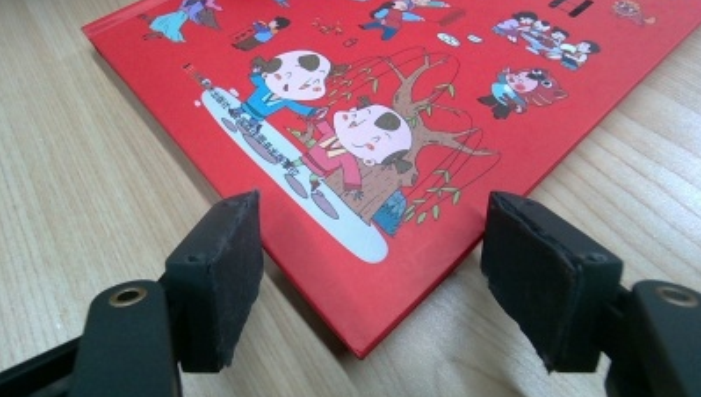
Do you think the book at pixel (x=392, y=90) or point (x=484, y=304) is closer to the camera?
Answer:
Point (x=484, y=304).
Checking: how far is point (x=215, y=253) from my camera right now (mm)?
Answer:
64 mm.
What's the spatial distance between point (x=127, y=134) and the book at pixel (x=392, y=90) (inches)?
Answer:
4 in.
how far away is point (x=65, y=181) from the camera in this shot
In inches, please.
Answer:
5 in.
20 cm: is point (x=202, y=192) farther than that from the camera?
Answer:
No.
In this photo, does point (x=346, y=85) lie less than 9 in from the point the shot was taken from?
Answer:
Yes.
